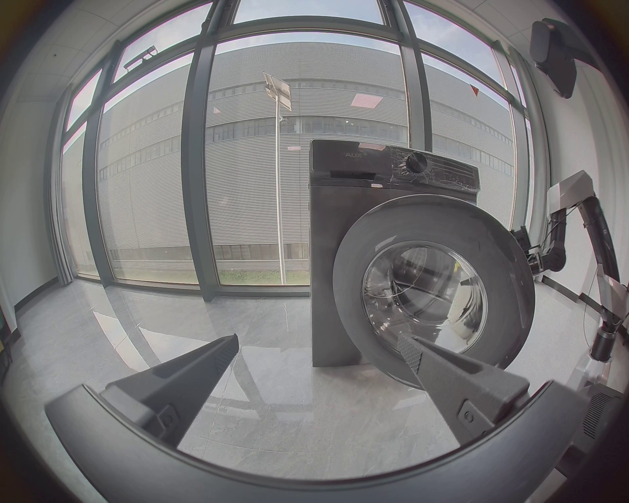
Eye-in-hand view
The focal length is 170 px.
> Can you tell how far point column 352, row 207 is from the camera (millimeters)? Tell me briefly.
From the viewpoint of this photo, point column 352, row 207 is 435 mm away.
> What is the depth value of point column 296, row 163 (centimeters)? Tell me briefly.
The depth of point column 296, row 163 is 99 cm.
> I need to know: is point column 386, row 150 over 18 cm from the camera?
yes
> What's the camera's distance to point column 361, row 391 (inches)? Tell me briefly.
Looking through the camera, point column 361, row 391 is about 21 in away.
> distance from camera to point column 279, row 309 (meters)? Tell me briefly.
The camera sees point column 279, row 309 at a depth of 1.05 m.
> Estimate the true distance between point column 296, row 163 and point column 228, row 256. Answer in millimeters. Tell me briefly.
distance from point column 296, row 163 to point column 228, row 256 is roughly 795 mm
